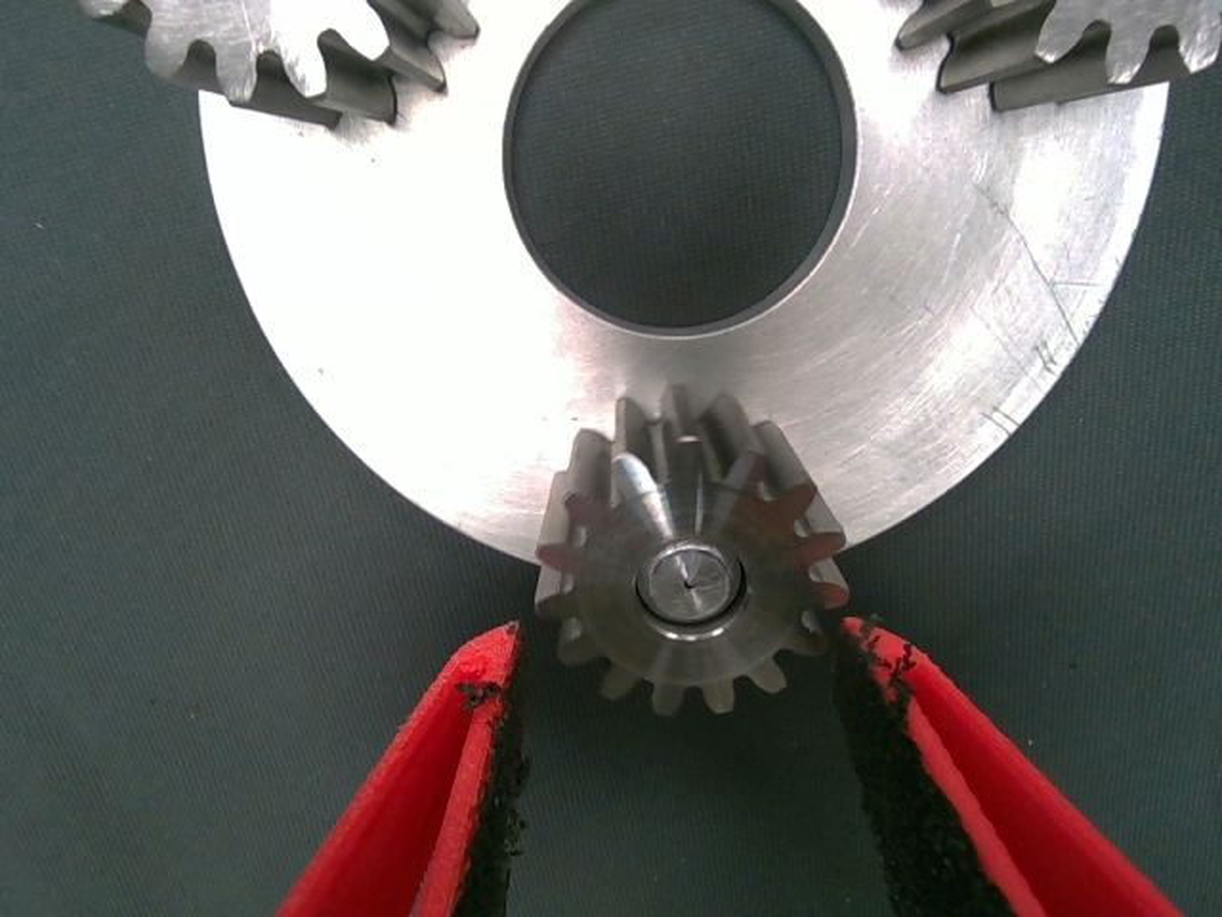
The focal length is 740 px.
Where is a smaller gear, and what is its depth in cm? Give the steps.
Position in the image: (690, 543)
Opposite edges: (539, 551), (837, 551)
Size in the image = 837 − 539 = 298 px
Physical size ≈ 3.7 cm
Distance from the camera = focal length × physical size ÷ size in the image = 740 × 3.7 ÷ 298 = 9.2 cm
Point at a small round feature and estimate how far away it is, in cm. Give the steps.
Position in the image: (690, 583)
Opposite edges: (638, 584), (739, 584)
Size in the image = 739 − 638 = 101 px
Physical size ≈ 1.3 cm
Distance from the camera = focal length × physical size ÷ size in the image = 740 × 1.3 ÷ 101 = 9.5 cm
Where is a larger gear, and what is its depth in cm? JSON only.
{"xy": [316, 62], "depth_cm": 7.6}
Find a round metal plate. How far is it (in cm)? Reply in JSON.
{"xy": [961, 277], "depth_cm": 11.0}
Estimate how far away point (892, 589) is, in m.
0.136
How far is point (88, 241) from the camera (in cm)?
11.6
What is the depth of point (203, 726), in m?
0.147
